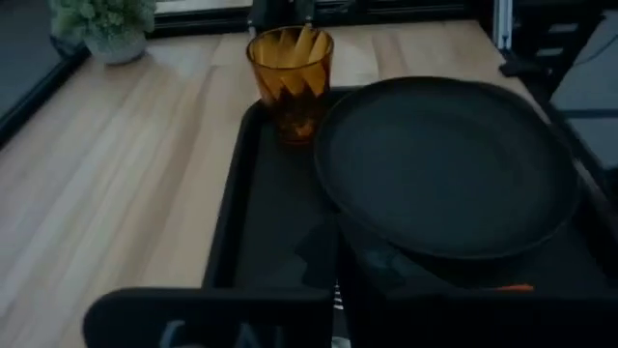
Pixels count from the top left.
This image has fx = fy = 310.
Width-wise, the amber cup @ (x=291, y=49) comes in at 7.4cm.
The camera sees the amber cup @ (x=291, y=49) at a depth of 34.6cm.
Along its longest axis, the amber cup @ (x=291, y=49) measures 12.8cm.
